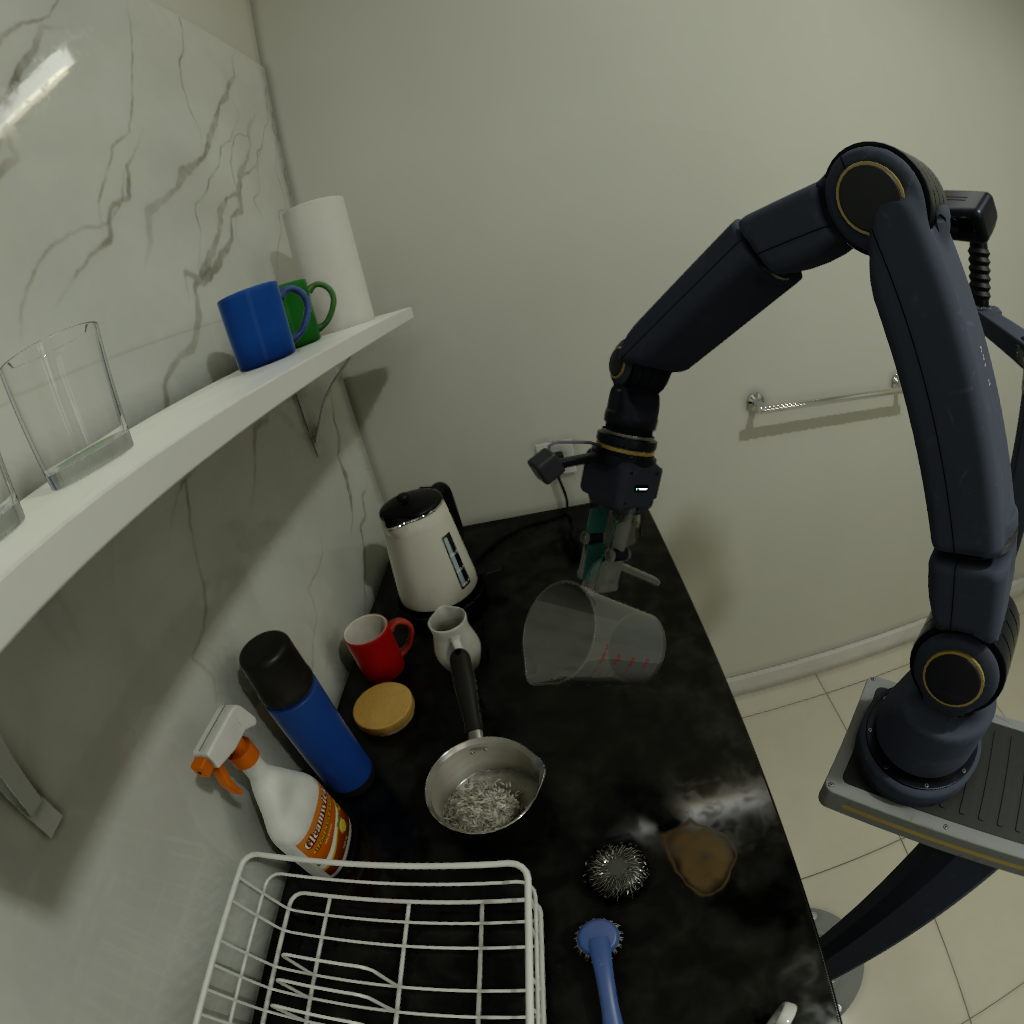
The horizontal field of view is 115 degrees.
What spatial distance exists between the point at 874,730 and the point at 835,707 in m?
1.344

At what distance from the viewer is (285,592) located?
2.309ft

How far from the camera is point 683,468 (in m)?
1.171

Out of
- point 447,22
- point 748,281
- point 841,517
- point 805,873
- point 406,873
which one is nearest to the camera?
point 748,281

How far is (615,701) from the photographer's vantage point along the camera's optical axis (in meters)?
0.680

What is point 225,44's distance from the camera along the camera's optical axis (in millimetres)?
554

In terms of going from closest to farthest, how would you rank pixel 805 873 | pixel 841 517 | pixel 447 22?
pixel 447 22, pixel 805 873, pixel 841 517

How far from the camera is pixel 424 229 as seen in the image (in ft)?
3.020

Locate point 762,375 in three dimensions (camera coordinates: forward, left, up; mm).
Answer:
(1057, -584, 318)

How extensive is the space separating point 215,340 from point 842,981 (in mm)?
1764

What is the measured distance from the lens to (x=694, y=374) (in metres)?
1.063

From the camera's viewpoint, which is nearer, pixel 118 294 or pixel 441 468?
pixel 118 294

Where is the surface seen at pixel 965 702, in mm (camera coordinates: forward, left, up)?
(244, -327, -138)

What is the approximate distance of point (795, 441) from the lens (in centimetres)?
113.2

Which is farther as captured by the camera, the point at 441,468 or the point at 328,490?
the point at 441,468

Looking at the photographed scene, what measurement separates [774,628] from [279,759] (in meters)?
1.415

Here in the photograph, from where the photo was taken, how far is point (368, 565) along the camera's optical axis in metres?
1.048

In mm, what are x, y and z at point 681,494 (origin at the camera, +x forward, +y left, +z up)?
(1204, -417, 43)

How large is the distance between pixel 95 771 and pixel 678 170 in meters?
1.296

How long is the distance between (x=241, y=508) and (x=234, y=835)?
1.393 ft

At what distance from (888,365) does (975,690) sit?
3.732 feet

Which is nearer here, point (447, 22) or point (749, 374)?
point (447, 22)

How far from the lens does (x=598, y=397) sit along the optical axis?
109.3cm
